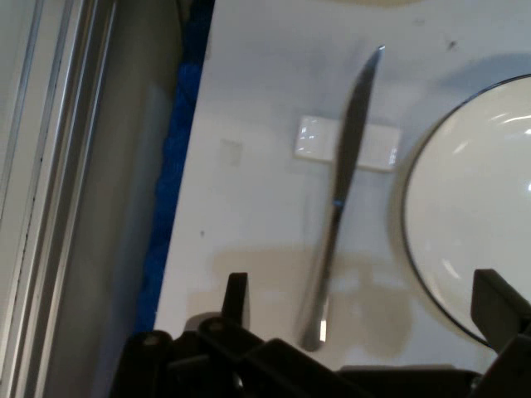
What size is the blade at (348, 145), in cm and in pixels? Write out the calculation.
True size ≈ 11.3 cm
Endpoints: (335, 203), (370, 56)
Apparent size = √((370 − 335)² + (203 − 56)²) = 151 px
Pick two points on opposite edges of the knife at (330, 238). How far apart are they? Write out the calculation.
True size ≈ 21.8 cm
Endpoints: (308, 350), (365, 64)
Apparent size = √((365 − 308)² + (350 − 64)²) = 292 px
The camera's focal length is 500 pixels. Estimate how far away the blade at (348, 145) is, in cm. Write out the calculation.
Depth = focal length × true size ÷ apparent size = 500 × 11.3 ÷ 151 = 37.4 cm
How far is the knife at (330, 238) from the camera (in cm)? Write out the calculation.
Depth = focal length × true size ÷ apparent size = 500 × 21.8 ÷ 292 = 37.3 cm
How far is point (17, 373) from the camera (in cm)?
46.1
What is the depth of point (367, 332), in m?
0.37
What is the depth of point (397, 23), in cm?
37.2
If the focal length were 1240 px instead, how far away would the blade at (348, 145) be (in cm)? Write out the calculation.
Depth = focal length × true size ÷ apparent size = 1240 × 11.3 ÷ 151 = 92.8 cm
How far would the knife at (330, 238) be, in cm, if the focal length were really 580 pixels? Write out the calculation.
Depth = focal length × true size ÷ apparent size = 580 × 21.8 ÷ 292 = 43.3 cm
